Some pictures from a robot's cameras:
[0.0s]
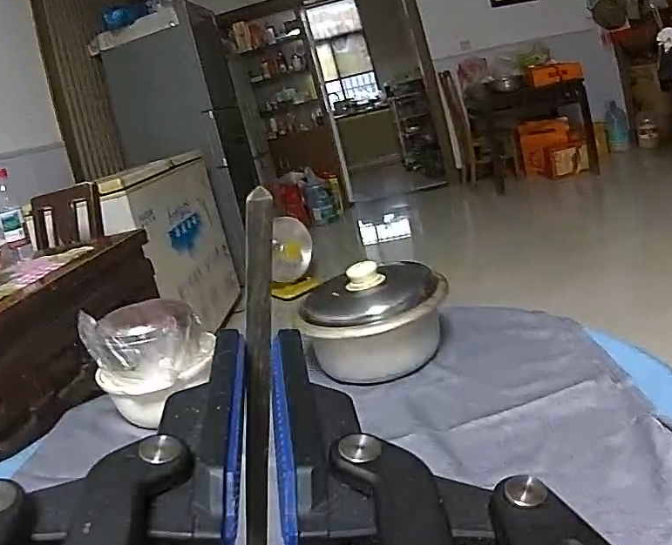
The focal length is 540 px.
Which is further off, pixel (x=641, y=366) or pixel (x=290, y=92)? pixel (x=290, y=92)
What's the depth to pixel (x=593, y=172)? 3.84 m
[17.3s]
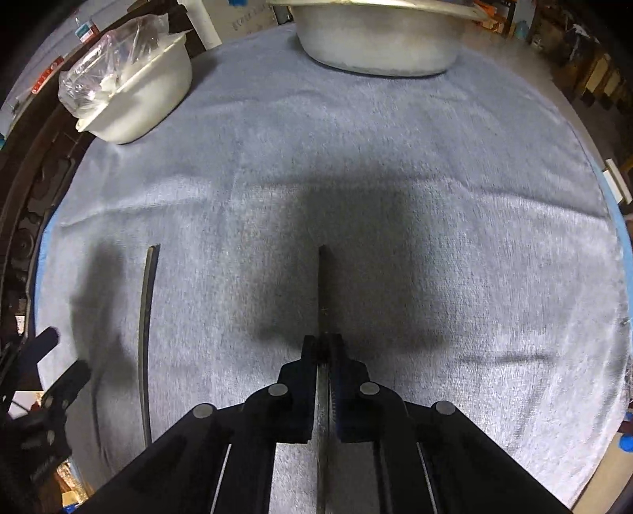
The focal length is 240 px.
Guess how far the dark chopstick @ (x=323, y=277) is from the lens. 0.13 m
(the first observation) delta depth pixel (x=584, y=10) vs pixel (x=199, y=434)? 4.10 m
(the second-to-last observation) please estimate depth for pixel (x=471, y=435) 0.55 m
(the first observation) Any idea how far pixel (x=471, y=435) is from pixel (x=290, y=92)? 4.63 m
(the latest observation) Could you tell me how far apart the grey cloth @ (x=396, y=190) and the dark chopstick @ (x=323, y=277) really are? 0.07 m
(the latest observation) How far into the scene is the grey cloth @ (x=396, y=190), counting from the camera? 0.14 m
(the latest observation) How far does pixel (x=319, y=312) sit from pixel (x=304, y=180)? 0.08 m
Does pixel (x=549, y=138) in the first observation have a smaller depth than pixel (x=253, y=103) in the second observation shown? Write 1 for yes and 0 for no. 0
